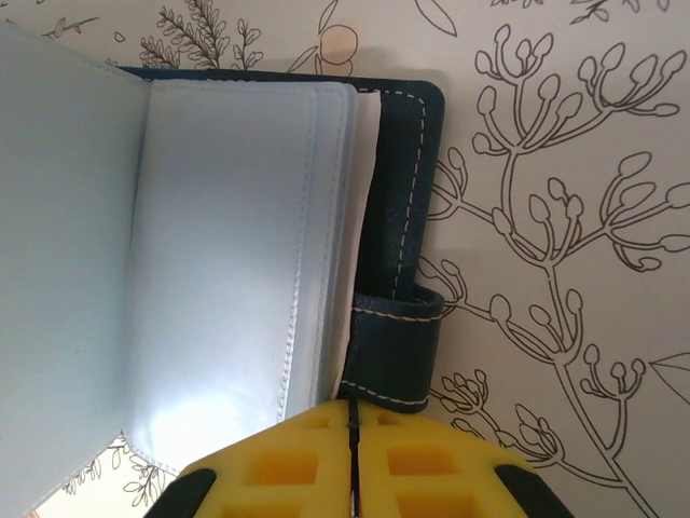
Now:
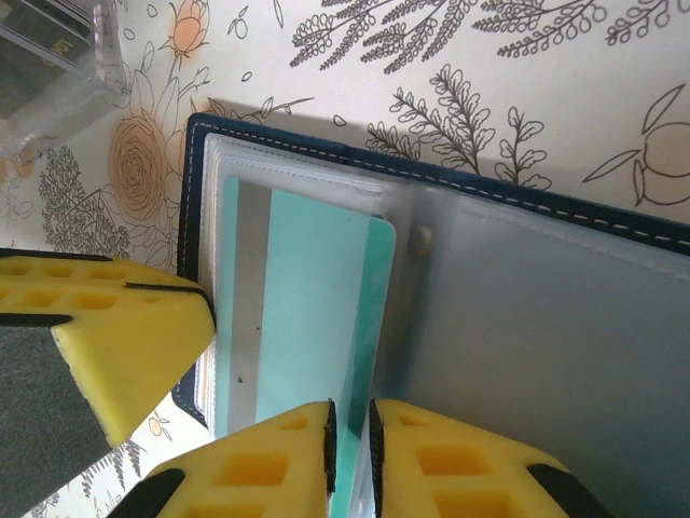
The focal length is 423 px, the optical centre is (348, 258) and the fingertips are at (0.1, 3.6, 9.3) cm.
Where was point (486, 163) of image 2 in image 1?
[225, 65]
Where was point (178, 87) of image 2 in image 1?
out of view
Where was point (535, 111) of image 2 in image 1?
[254, 20]
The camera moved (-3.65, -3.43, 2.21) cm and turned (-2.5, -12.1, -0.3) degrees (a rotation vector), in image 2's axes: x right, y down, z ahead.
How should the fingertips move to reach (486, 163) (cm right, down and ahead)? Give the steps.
Match in image 1: (225, 65)
Lens distortion: small
Without the rotation = (225, 65) rotated by (2.5, 12.1, 0.3) degrees = (317, 50)
Parallax in x = 317 - 486 = -169 px
Pixels from centre = 317 - 348 = -31 px
Depth = (focal length × move right - pixels from centre × move ahead) / parallax = (423 × (-3.65) - (-31) × 2.21) / (-169) = (-1543.95 - (-68.51)) / (-169) = -1475.44 / (-169) = 8.7 cm
Right of the camera = (x - centre x) × depth / focal length = (486 - 348) × 8.7 / 423 = 2.8 cm
Down from the camera = (y - centre y) × depth / focal length = (163 - 258) × 8.7 / 423 = -2.0 cm
From the fingertips = (right, down, depth) - fingertips = (2.8, -2.0, 8.7) - (0.1, 3.6, 9.3) = (2.7, -5.6, -0.6) cm
Between the fingers? no
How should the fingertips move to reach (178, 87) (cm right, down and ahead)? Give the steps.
Match in image 1: out of view, so can't triangulate
Estimated depth ≈ 13.8 cm
Right of the camera = (x - centre x) × depth / focal length = (178 - 348) × 13.8 / 423 = -5.5 cm
Down from the camera = (y - centre y) × depth / focal length = (87 - 258) × 13.8 / 423 = -5.6 cm
From the fingertips = (right, down, depth) - fingertips = (-5.5, -5.6, 13.8) - (0.1, 3.6, 9.3) = (-5.6, -9.2, 4.5) cm
Between the fingers? no
